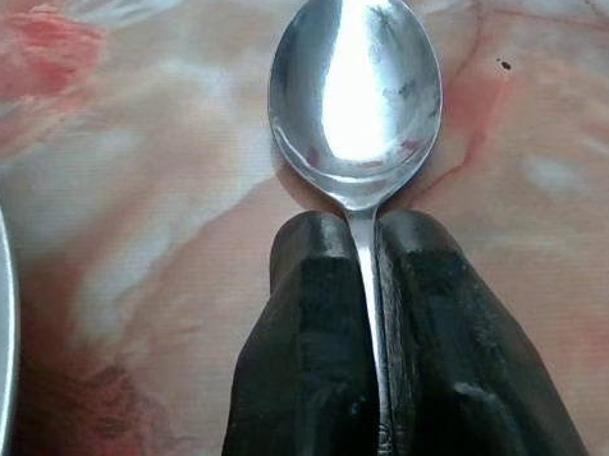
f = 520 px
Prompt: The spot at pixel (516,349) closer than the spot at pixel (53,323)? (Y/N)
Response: Y

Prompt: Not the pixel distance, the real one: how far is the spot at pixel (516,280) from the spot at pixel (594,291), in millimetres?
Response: about 16 mm

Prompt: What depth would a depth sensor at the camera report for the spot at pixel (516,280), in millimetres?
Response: about 106 mm

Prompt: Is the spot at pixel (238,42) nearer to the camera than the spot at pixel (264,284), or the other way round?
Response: the spot at pixel (264,284)

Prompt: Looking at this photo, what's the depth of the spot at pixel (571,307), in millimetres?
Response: about 102 mm

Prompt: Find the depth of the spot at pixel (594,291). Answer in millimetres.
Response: about 104 mm

